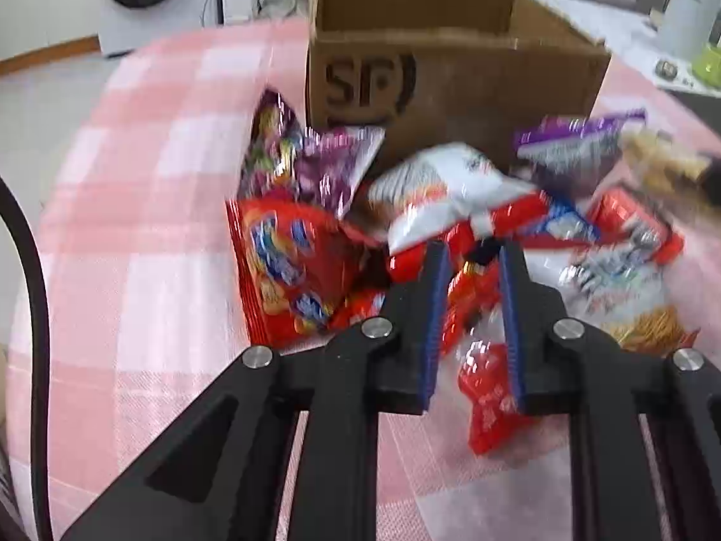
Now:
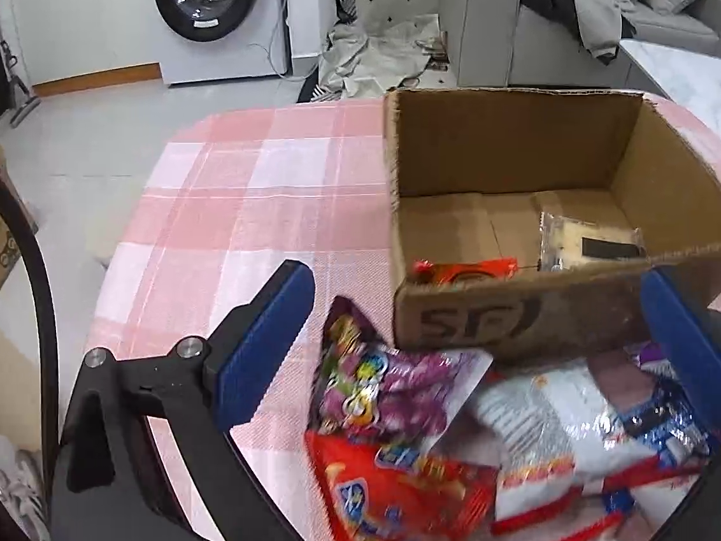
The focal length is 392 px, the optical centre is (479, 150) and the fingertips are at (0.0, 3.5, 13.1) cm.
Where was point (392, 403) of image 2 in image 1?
[304, 168]
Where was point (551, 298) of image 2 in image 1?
[424, 62]
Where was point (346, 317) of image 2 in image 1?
[272, 106]
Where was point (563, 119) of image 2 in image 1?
[457, 2]
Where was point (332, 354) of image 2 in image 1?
[258, 146]
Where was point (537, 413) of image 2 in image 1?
[419, 169]
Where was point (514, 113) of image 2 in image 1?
out of view
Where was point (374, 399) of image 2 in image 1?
[292, 162]
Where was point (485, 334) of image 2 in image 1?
[376, 102]
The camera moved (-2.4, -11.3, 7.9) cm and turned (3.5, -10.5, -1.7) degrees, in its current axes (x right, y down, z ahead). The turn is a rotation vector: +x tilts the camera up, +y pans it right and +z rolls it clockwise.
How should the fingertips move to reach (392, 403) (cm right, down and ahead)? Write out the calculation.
Match in image 1: (304, 168)
Lens distortion: too large to triangulate
Depth ≈ 17.5 cm
Right of the camera ≈ -4.7 cm
Down from the camera ≈ 13.6 cm
Offset = (right, down, depth) − fingertips = (-4.7, 13.6, 17.5) − (0.0, 3.5, 13.1) = (-4.7, 10.1, 4.4) cm
Between the fingers? no
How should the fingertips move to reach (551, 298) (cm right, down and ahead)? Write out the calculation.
Match in image 1: (424, 62)
Lens distortion: small
With the camera's turn undone = (424, 62) rotated by (-3.5, 10.5, 1.7) degrees = (499, 87)
Parallax in y = 87 − 298 = -211 px
Pixels from centre = 87 − 150 = -63 px
Depth = (focal length × move down − pixels from centre × move ahead) ÷ parallax = (392 × (-11.3) − (-63) × 7.9) ÷ (-211) = (-4429.6 − (-497.7)) ÷ (-211) = -3931.9 ÷ (-211) = 18.6 cm
Right of the camera ≈ 3.6 cm
Down from the camera ≈ 7.5 cm
Offset = (right, down, depth) − fingertips = (3.6, 7.5, 18.6) − (0.0, 3.5, 13.1) = (3.6, 4.0, 5.5) cm
Between the fingers? no
